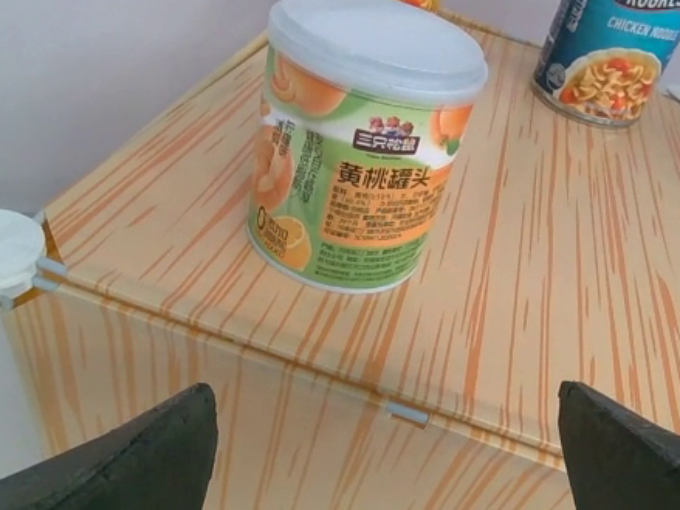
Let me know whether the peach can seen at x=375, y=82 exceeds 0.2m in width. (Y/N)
N
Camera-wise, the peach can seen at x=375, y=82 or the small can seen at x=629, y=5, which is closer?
the peach can
